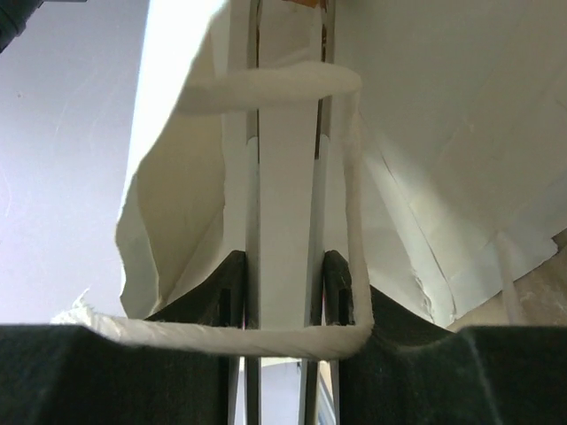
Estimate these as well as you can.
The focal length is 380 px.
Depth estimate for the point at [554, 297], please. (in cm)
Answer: 11.2 centimeters.
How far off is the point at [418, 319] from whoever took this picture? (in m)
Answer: 0.082 meters.
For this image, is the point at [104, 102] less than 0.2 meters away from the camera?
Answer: No.
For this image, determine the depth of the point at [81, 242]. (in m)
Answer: 0.401 meters.
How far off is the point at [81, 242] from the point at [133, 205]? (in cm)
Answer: 29.7 centimeters.
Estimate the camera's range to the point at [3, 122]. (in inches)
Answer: 13.4 inches.
